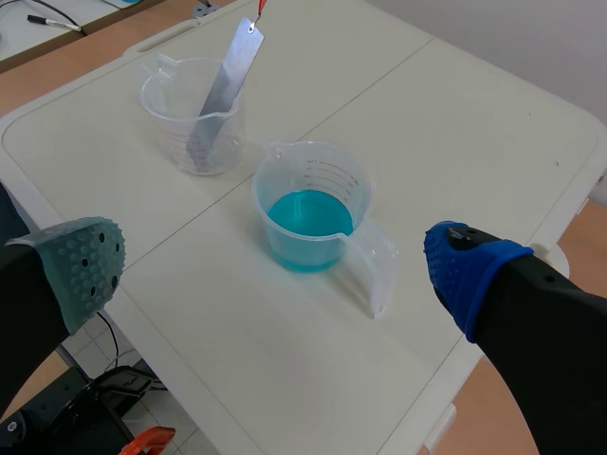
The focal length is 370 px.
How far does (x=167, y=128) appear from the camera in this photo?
327 mm

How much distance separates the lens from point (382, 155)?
41.6 centimetres

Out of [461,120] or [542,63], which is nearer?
[461,120]

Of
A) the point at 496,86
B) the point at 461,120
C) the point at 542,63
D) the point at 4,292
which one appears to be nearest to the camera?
the point at 4,292

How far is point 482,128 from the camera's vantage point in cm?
44.3

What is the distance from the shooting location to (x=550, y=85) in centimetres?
59.8

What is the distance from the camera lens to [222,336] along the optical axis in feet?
1.011

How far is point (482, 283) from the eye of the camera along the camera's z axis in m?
0.089

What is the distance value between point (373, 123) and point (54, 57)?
0.786 m

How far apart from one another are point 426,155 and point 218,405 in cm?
32.5

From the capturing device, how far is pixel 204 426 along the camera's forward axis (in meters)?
0.274

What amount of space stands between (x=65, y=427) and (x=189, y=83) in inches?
16.90

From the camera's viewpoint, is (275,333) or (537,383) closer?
(537,383)

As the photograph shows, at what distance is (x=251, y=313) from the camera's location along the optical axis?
1.047 ft

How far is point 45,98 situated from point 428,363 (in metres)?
0.512

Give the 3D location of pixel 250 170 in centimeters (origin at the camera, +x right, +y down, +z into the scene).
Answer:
(-6.3, -6.0, 39.9)

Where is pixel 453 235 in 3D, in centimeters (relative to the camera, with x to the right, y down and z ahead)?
(4.0, 0.3, 10.1)

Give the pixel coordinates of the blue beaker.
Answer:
[309, 214]
